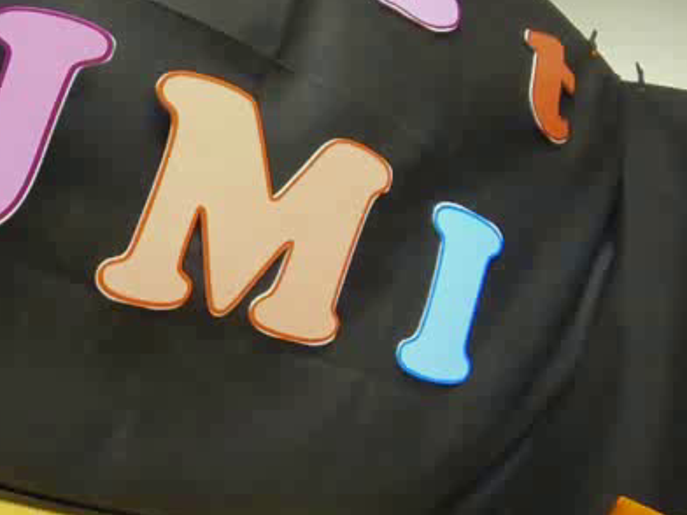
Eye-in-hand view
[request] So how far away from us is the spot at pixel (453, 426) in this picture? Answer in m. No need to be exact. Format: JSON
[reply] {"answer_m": 0.85}
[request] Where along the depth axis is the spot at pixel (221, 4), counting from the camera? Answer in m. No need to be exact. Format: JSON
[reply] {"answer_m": 0.58}
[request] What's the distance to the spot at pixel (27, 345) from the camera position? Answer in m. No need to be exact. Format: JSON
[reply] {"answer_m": 0.52}
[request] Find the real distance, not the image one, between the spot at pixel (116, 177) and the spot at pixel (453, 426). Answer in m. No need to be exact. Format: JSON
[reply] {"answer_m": 0.64}
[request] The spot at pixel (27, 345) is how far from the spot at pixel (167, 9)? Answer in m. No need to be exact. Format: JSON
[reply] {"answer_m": 0.46}
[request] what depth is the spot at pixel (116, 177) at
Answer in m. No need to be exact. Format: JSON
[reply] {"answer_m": 0.54}
